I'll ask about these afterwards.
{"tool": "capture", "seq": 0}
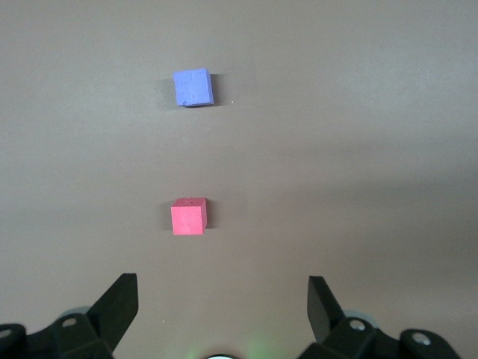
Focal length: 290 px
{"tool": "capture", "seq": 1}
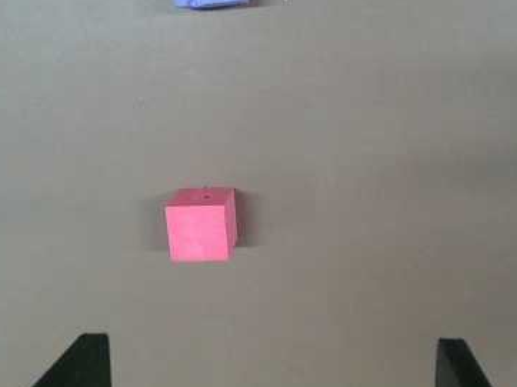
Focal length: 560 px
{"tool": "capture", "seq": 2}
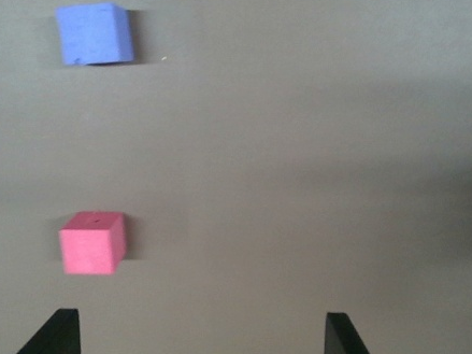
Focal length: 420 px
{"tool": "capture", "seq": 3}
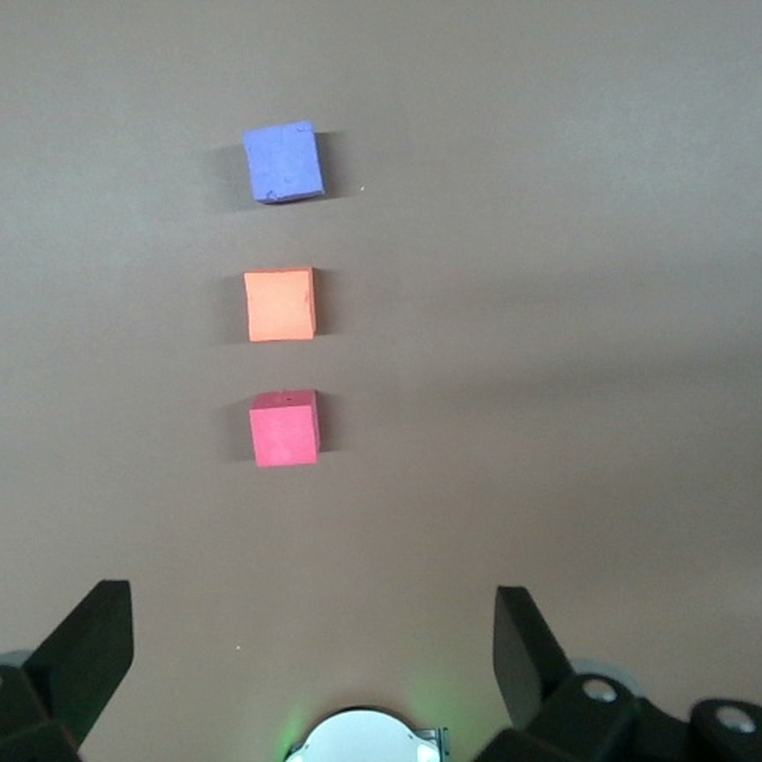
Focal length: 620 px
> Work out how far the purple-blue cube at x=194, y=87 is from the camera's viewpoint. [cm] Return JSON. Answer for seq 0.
{"result_cm": 51.7}
